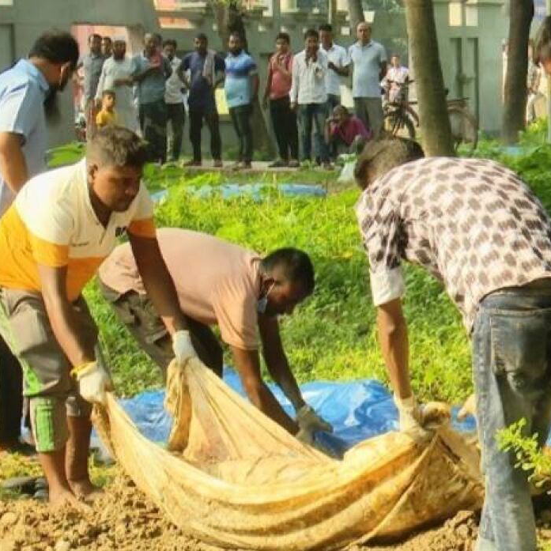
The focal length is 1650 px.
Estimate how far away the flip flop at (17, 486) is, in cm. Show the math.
Endpoints: (2, 483), (37, 485)
Physical span ≈ 14.2 cm
Span in the image = √((37 − 2)² + (485 − 483)²) = 35 px
Distance from the camera = focal length × physical span / span in the image = 1650 × 14.2 / 35 = 669.4 cm
